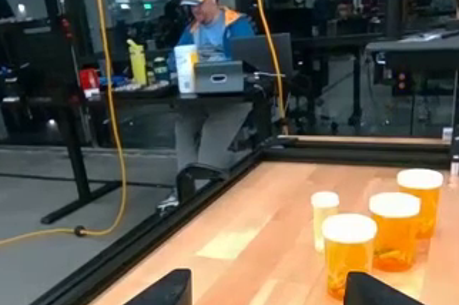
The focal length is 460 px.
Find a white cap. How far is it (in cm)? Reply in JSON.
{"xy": [394, 204], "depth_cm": 42.8}
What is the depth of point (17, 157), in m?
4.50
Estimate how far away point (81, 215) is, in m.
3.01
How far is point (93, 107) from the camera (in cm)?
246.7
